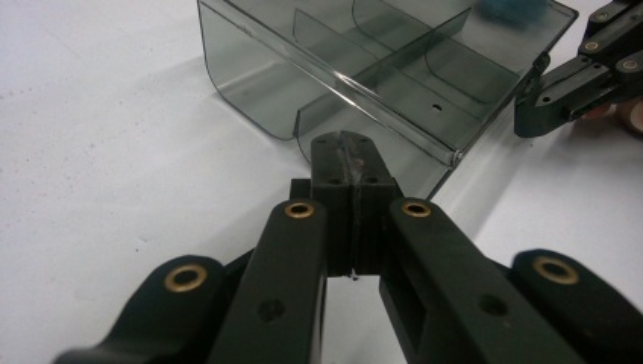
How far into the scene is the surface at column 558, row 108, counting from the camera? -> 153 millimeters
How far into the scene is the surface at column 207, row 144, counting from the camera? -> 145 millimeters
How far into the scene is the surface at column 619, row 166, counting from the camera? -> 190 millimeters
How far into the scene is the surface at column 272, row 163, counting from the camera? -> 145 millimeters
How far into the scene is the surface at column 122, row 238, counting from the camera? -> 112 millimeters
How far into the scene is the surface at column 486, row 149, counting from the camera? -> 178 millimeters
